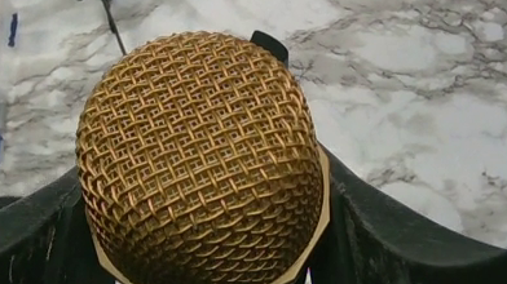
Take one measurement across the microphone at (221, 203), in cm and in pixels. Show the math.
True size ≈ 4.8 cm
Opposite edges: (91, 228), (328, 184)
Size in pixels = √((328 - 91)² + (228 - 184)²) = 241 px
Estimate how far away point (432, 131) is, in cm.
47.6
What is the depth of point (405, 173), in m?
0.46
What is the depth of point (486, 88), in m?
0.49
